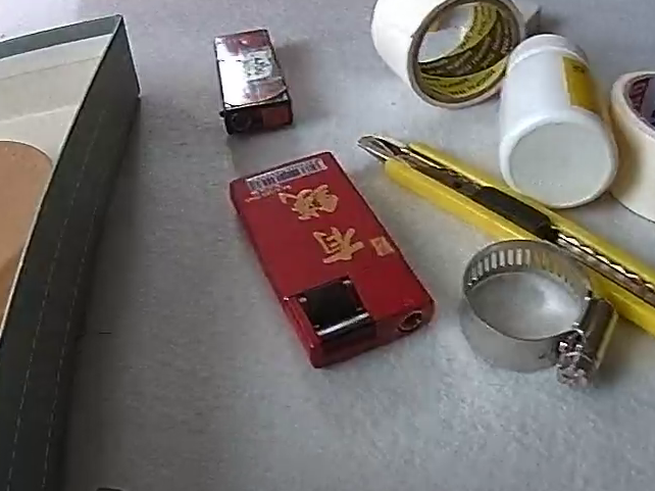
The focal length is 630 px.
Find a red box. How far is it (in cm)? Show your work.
Pixel: (331, 258)
Opposite edges: (269, 284), (384, 226)
Size in the image = sqrt((384 - 269)^2 + (284 - 226)^2) = 129 px
Actual size: about 3.4 cm
Distance from the camera = focal length * actual size / size in the image = 630 * 3.4 / 129 = 16.6 cm
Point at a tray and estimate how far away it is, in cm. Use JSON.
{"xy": [86, 192], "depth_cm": 15.8}
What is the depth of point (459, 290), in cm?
16.6
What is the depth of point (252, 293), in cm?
16.3
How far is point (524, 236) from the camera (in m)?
0.17
